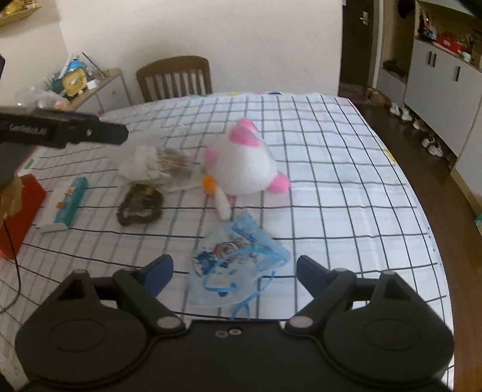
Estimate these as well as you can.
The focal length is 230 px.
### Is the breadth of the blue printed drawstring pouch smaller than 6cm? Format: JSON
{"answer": false}

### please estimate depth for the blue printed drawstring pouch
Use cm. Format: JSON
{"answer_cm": 22.9}

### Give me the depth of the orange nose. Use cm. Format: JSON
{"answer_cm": 26.8}

